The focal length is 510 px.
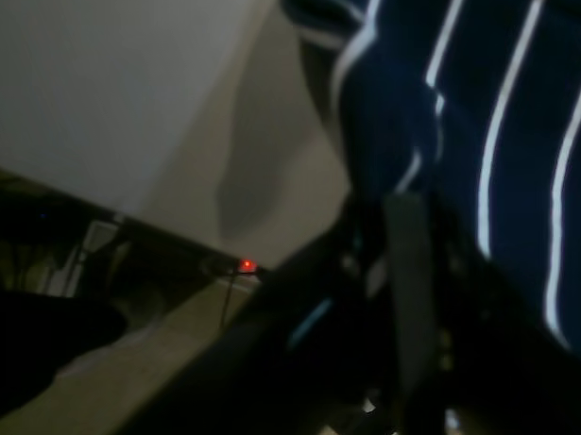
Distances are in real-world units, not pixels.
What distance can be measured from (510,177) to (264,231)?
86 mm

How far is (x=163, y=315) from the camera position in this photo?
38.21 inches

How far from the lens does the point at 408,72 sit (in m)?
0.167

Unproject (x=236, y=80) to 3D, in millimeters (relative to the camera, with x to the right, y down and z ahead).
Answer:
(-17, -46, 184)

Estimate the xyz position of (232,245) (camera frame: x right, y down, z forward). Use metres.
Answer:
(-0.019, 0.010, 0.183)

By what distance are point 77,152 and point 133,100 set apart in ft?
0.086

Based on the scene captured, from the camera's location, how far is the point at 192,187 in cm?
18.7

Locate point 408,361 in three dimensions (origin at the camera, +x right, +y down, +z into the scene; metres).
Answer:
(0.021, 0.025, 0.086)

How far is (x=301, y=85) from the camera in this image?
0.178 meters

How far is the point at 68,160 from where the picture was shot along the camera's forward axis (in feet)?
0.642

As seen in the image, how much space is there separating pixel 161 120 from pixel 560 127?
0.445 ft

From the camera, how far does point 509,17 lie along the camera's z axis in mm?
164

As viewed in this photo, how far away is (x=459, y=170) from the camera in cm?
16.4

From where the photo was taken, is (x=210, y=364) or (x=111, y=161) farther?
(x=111, y=161)

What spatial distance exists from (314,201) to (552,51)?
0.095 metres

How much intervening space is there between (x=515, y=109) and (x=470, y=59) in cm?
2.2

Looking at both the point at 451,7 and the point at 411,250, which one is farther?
the point at 451,7

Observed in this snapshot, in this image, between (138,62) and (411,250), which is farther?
(138,62)

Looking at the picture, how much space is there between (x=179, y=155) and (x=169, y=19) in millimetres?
46

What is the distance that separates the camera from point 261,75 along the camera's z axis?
182mm

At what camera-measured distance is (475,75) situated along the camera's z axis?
0.165 metres
